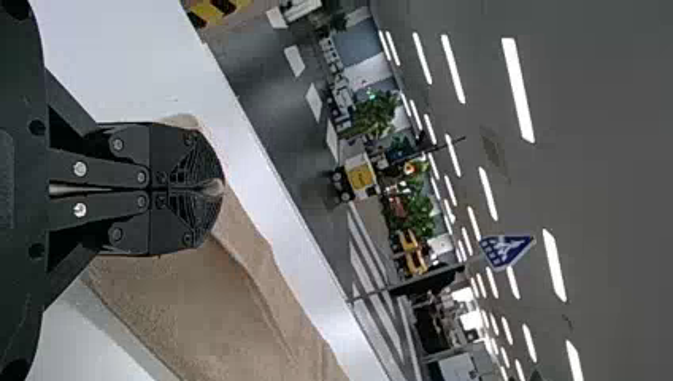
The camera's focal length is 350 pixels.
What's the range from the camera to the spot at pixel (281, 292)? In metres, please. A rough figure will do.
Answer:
Approximately 0.45 m.
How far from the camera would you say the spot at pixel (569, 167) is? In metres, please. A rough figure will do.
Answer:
Approximately 3.54 m.
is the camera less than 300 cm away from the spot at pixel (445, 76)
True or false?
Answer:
False.
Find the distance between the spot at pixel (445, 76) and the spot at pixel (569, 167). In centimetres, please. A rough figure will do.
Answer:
Approximately 400 cm.
